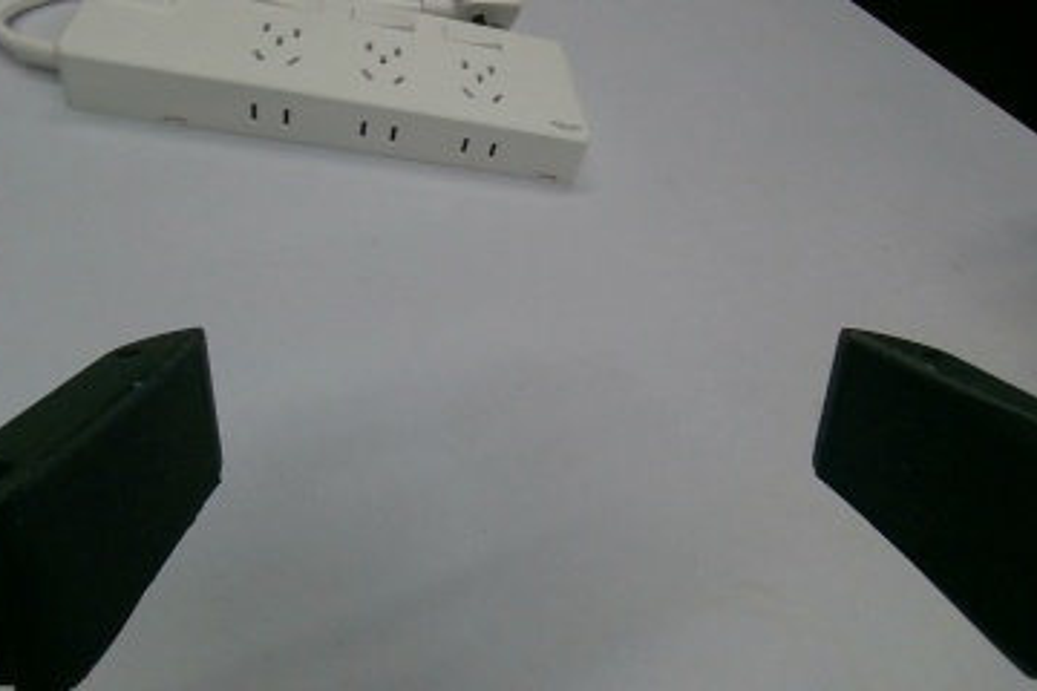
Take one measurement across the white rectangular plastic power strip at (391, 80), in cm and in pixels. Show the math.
Physical span ≈ 20.9 cm
Edge pixels: (64, 30), (579, 109)
Apparent span = √((579 - 64)² + (109 - 30)²) = 521 px
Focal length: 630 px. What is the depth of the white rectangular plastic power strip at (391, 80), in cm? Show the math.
Depth = focal length × physical span / apparent span = 630 × 20.9 / 521 = 25.3 cm
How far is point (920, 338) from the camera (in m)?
0.288
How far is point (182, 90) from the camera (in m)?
0.241
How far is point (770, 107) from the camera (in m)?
0.395
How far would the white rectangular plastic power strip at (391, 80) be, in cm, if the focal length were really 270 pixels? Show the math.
Depth = focal length × physical span / apparent span = 270 × 20.9 / 521 = 10.8 cm
